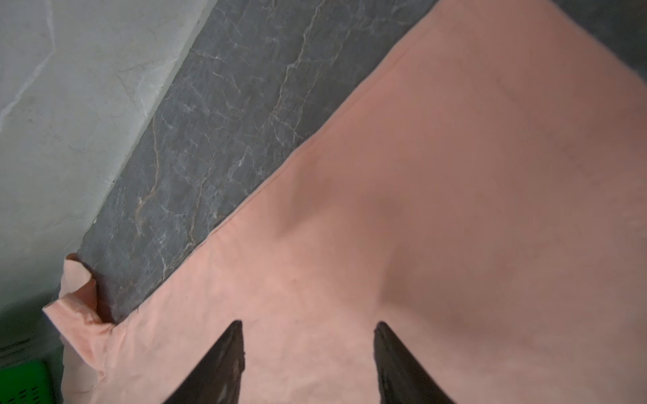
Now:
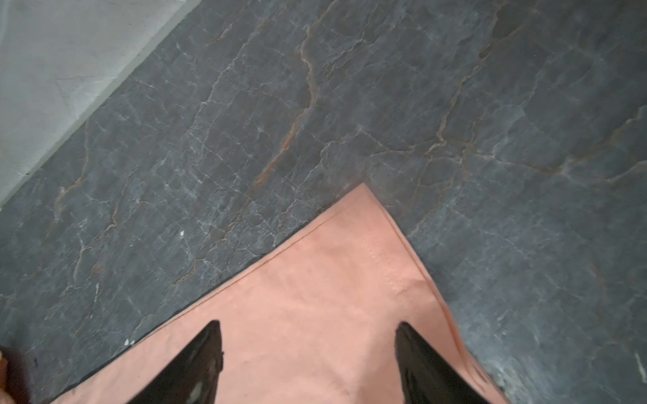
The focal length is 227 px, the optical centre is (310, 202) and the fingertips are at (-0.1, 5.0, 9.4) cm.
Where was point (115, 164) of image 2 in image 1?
[186, 169]
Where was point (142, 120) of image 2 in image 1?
[211, 107]
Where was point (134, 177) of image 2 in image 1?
[208, 184]
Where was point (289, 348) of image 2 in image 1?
out of view
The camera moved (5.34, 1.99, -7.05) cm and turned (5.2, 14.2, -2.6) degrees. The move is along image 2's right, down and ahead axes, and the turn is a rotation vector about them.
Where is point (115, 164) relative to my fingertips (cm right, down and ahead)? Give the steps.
In image 1: (186, 169)
Lens distortion: small, but non-square pixels can throw off triangulation
Estimated depth ≈ 22.1 cm
Right of the camera ≈ -19.0 cm
Down from the camera ≈ -3.5 cm
Offset = (right, down, depth) - fingertips = (-19.0, -3.5, 22.1) - (-0.1, 5.0, 9.4) = (-18.9, -8.5, 12.7) cm
Would the fingertips close on that exact spot? no
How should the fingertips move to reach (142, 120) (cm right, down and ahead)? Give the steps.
In image 1: (211, 107)
Lens distortion: small
Without the rotation = (211, 107) rotated by (-5.2, -14.2, 2.6) degrees = (145, 112)
Shift in y = 112 - 120 = -8 px, too small to triangulate
Estimated depth ≈ 21.5 cm
Right of the camera ≈ -15.9 cm
Down from the camera ≈ -7.3 cm
Offset = (right, down, depth) - fingertips = (-15.9, -7.3, 21.5) - (-0.1, 5.0, 9.4) = (-15.8, -12.3, 12.1) cm
Would the fingertips close on that exact spot? no
